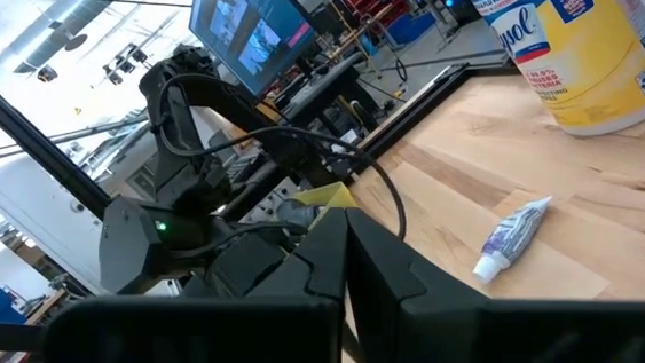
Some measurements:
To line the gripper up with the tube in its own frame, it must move 5 inches down.
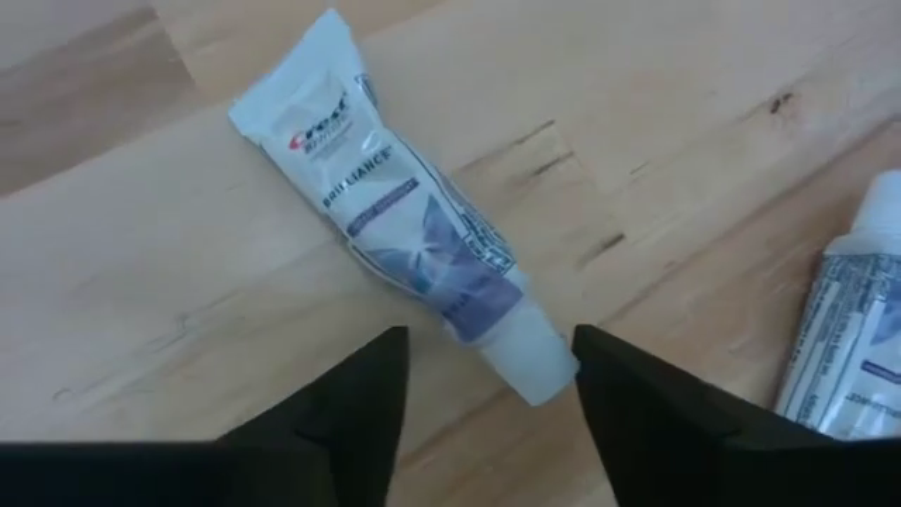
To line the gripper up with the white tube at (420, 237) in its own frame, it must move 1 inch up.
